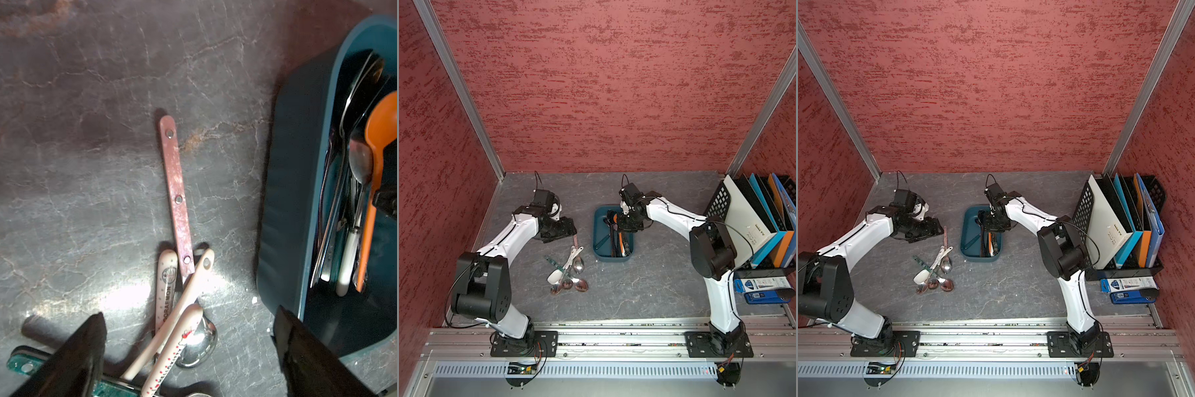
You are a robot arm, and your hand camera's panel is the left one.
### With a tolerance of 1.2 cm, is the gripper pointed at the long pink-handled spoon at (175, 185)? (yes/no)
No.

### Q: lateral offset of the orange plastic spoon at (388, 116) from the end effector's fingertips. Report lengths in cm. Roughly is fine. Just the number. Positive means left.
-18

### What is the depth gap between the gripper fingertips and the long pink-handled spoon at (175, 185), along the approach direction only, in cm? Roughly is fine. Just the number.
9

